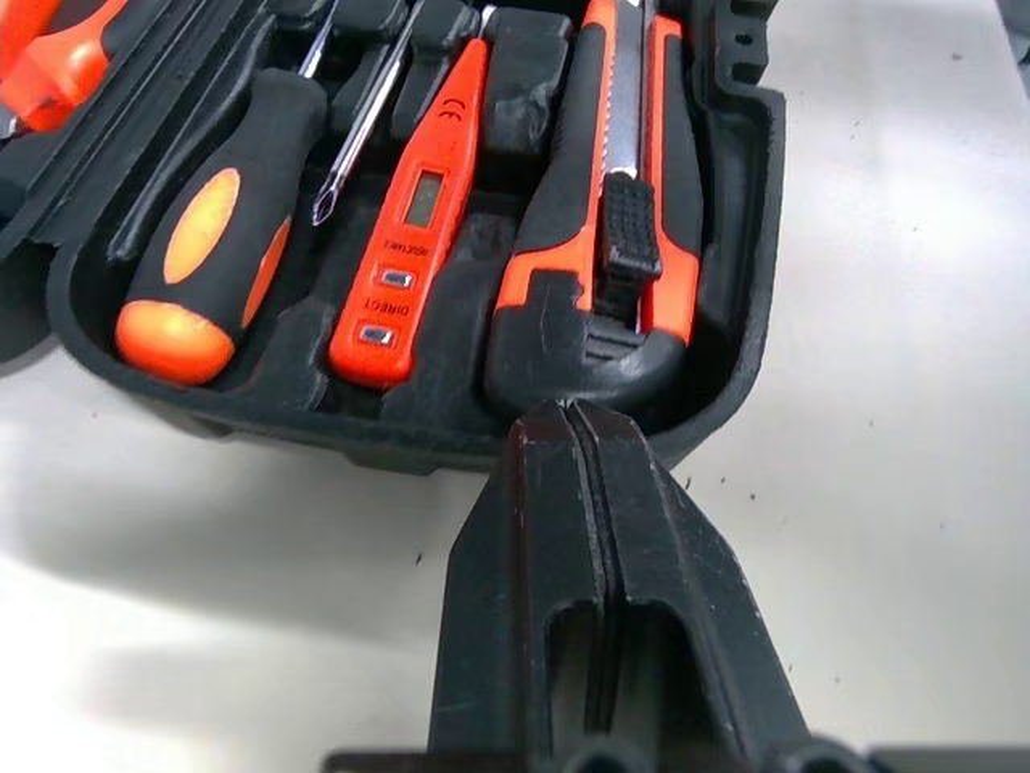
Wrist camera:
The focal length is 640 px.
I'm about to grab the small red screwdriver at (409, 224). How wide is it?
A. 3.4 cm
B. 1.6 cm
B. 1.6 cm
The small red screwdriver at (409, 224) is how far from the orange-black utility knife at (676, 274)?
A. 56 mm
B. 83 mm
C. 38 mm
A. 56 mm
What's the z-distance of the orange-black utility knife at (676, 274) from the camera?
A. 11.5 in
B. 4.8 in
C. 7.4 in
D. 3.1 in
B. 4.8 in
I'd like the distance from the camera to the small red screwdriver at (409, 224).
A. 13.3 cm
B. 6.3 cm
A. 13.3 cm
